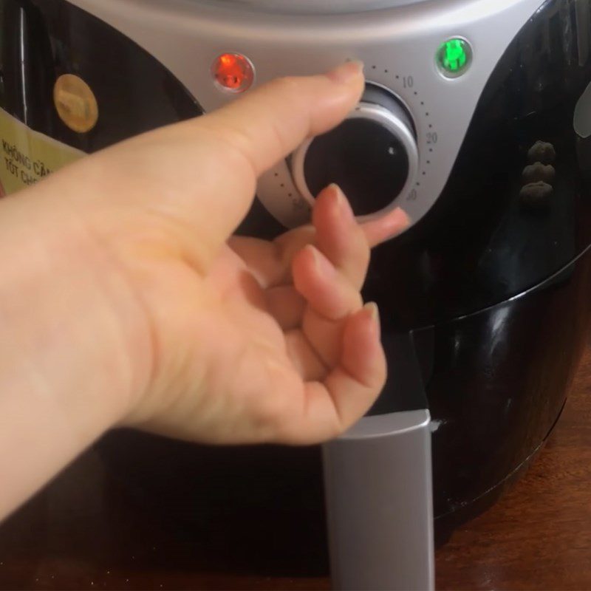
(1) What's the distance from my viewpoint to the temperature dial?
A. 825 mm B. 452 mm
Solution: B.
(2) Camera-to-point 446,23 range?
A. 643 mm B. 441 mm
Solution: B.
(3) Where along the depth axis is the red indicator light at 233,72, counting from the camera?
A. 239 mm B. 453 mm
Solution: B.
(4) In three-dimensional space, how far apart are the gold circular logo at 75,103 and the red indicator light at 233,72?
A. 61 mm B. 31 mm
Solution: A.
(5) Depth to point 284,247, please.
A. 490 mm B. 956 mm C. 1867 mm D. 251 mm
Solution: A.
